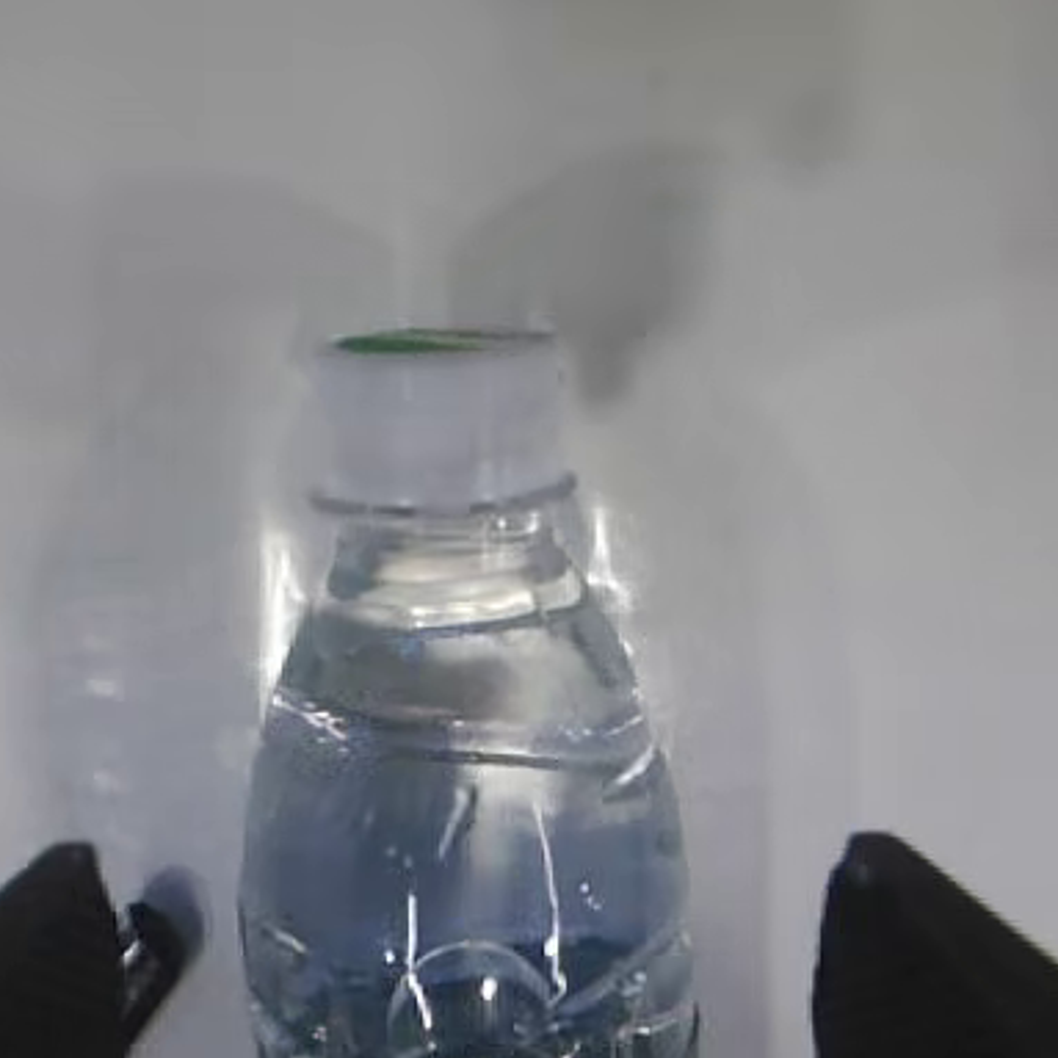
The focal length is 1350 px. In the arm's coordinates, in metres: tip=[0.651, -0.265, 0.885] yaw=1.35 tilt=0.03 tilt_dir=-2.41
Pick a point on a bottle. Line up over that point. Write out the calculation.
Bottle: pixel (465, 948)
Going straight down, the gripper lands at: (462, 683)
Gap right in the picture ≈ 0.000 m
Gap up in the picture ≈ -0.029 m
Picture right, in the arm's axes = (cos(yaw), sin(yaw)) = (cos(1.35), sin(1.35)) = (0.219, 0.976)
Picture up, in the arm's axes = (-sin(yaw), cos(yaw)) = (-0.976, 0.219)
Move = gap right × picture right + gap up × picture up = 0.000 × (0.219, 0.976) + (-0.029) × (-0.976, 0.219) = (0.028, -0.006) m
Target = tip + move = (0.651, -0.265) + (0.028, -0.006) = (0.679, -0.271) m
Distance to move = √(0.028² + (-0.006)²) = 0.029 m
Lined up before moving (within 0.02 m)? 0.029 ≥ 0.02, so no
